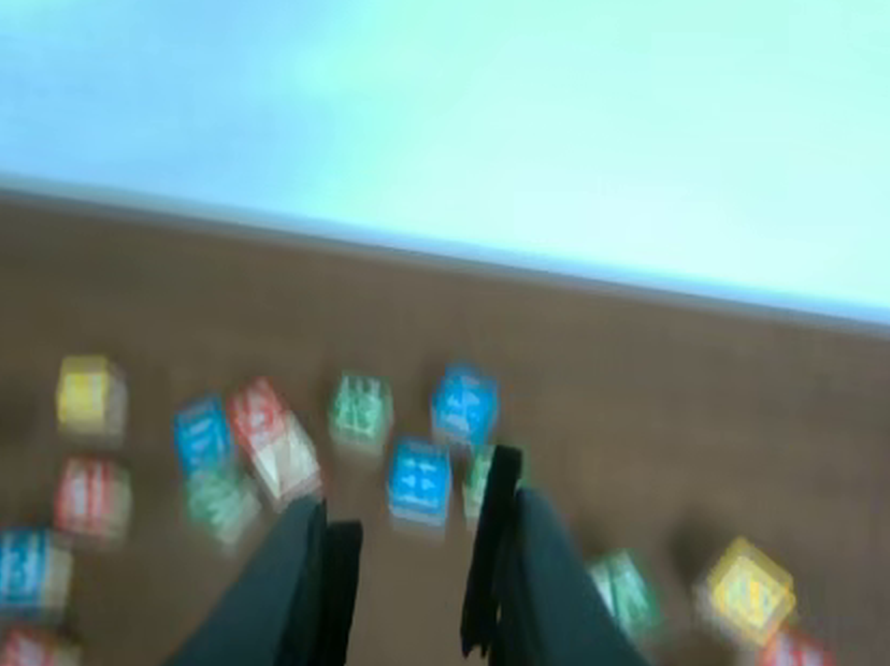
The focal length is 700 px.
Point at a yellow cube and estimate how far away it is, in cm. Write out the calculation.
Location: (747, 596)
Edge pixels: (722, 627), (773, 564)
Apparent size = √((773 - 722)² + (627 - 564)²) = 81 px
Actual size ≈ 4.1 cm
Distance from the camera = focal length × actual size / apparent size = 700 × 4.1 / 81 = 35.4 cm
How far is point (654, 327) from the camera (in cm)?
45.1
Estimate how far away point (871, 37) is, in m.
0.27
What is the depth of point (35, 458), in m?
0.46
